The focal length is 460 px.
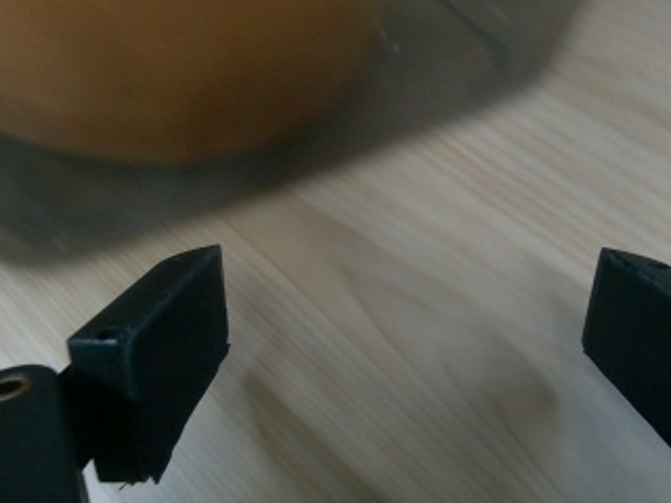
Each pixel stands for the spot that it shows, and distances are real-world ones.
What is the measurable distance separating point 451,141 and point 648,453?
101mm

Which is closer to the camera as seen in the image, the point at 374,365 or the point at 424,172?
the point at 374,365

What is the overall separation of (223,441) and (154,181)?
0.082 metres

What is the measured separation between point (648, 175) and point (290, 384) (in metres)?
0.127

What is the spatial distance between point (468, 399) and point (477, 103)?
102 millimetres

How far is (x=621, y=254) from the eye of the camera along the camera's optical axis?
0.263 ft

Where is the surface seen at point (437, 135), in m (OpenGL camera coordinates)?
(0.034, 0.039, -0.150)

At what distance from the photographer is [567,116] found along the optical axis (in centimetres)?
15.2

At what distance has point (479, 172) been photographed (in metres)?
0.141

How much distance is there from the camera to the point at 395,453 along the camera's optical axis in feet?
0.334

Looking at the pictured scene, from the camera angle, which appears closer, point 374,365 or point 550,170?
point 374,365

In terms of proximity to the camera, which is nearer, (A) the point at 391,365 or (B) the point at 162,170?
(A) the point at 391,365

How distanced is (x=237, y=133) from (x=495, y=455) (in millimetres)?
111

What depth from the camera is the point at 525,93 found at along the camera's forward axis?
0.159m

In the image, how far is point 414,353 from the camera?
4.45 inches

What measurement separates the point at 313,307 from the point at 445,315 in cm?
3.5

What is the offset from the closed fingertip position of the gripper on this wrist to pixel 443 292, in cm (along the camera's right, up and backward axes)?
(1.4, -0.5, -0.9)

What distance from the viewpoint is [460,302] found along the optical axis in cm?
11.9

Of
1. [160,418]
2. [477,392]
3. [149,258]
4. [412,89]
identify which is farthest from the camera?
[412,89]

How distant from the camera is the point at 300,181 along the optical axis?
14.2 cm

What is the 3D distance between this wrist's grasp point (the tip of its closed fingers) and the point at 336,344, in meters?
0.023

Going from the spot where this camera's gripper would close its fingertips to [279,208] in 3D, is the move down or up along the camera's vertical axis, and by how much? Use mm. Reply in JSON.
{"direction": "up", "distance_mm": 19}

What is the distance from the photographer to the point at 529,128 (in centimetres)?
15.0

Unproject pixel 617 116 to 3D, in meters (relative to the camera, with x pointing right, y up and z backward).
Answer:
(0.098, 0.047, -0.151)

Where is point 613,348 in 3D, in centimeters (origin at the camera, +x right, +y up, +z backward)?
(5.1, -1.8, -8.1)

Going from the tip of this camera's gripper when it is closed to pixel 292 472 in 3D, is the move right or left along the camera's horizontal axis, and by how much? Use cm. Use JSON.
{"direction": "left", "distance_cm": 2.4}

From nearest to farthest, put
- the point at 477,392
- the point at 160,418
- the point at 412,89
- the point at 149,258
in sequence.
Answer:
the point at 160,418, the point at 477,392, the point at 149,258, the point at 412,89
